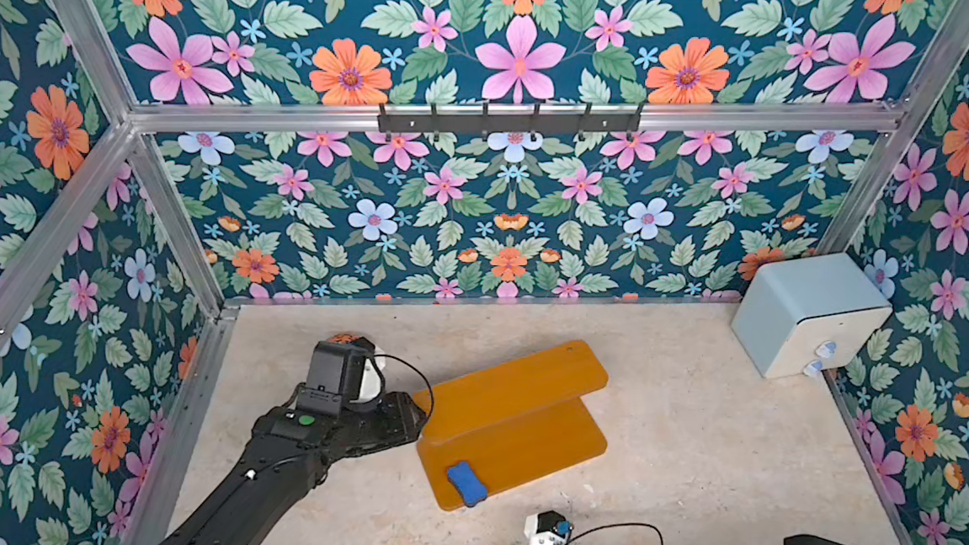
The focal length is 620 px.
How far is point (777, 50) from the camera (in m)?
0.89
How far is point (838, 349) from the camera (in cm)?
105.9
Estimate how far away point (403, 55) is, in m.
0.89
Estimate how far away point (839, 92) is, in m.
0.94
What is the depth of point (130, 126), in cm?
94.2
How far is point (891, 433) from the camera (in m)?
1.01
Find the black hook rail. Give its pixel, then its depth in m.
(434, 122), 0.936 m
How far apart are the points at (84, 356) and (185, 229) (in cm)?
32.1
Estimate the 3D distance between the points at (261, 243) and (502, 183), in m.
0.47
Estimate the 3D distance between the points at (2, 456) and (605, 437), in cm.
84.2
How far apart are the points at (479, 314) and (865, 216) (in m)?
0.71
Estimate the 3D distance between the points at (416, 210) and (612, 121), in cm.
36.8
